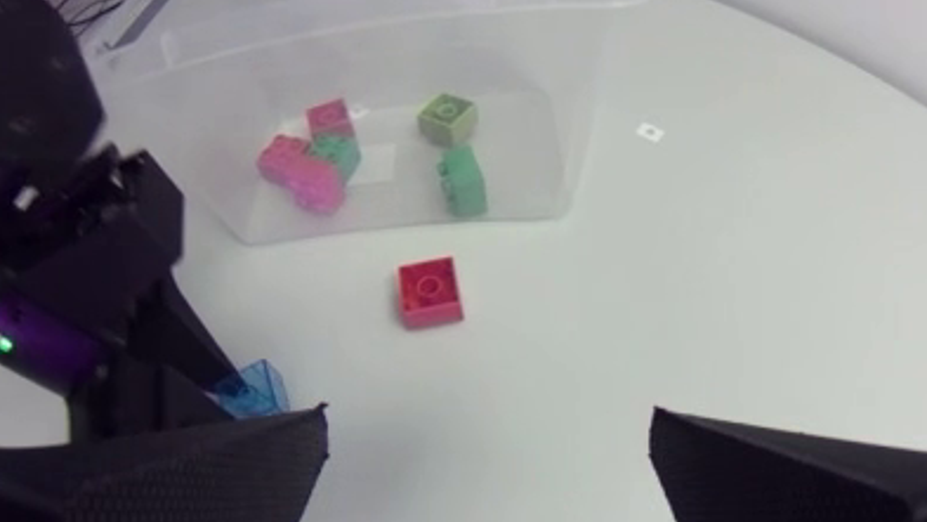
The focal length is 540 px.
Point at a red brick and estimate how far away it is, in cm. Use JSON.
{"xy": [430, 294], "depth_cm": 29.1}
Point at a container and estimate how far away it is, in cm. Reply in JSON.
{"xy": [399, 29], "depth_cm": 20.4}
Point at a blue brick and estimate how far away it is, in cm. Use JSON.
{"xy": [253, 388], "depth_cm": 25.2}
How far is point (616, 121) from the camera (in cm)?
38.8
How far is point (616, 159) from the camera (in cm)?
36.5
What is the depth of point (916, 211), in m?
0.33
